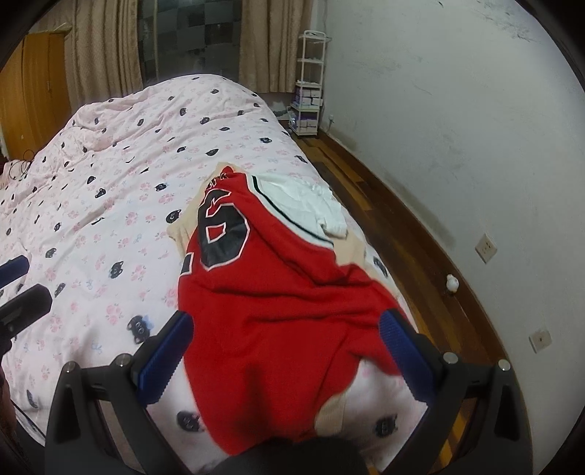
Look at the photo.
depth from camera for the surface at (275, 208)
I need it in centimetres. 25.4
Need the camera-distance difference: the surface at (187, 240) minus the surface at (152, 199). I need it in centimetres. -8.6
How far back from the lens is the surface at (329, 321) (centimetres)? 19.7
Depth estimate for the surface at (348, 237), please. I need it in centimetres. 28.7
